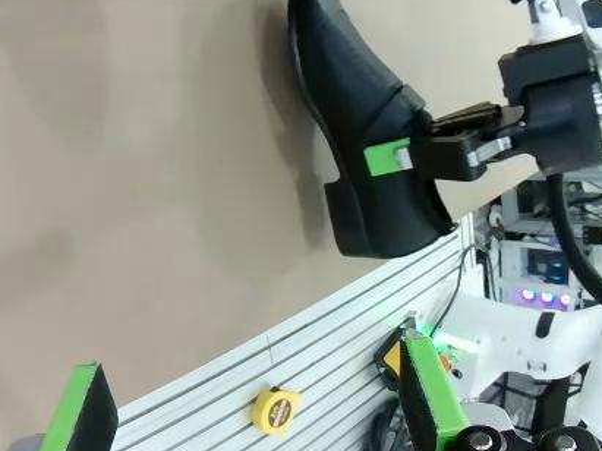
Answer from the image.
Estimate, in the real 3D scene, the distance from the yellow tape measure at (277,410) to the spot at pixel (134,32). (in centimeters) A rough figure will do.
Straight line: 49 centimeters.

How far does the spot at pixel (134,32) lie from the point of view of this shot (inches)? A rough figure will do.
Close to 14 inches.

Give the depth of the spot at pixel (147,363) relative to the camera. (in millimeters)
386 millimeters, roughly.

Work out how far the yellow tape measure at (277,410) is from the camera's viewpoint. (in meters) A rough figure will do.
Its depth is about 0.66 meters.

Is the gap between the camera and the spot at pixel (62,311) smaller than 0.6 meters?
yep

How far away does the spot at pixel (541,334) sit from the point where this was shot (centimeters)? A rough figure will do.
Roughly 79 centimeters from the viewpoint.

